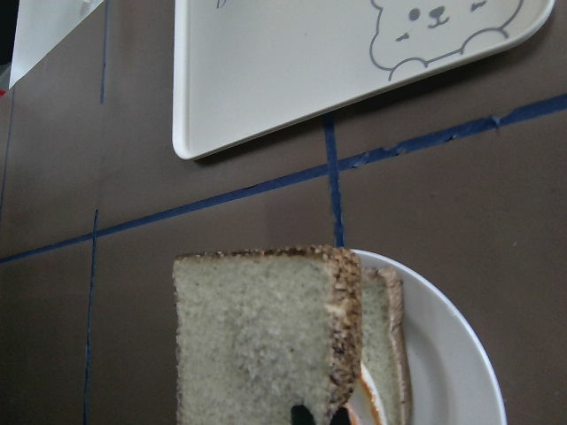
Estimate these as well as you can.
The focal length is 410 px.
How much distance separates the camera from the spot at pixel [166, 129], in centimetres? 51.3 centimetres
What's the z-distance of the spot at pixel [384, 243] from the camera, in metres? 0.302 metres
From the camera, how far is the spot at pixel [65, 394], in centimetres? 56.8 centimetres
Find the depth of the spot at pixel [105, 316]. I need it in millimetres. 532 millimetres
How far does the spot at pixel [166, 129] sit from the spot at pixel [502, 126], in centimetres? 38.5 centimetres
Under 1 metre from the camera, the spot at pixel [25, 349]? yes
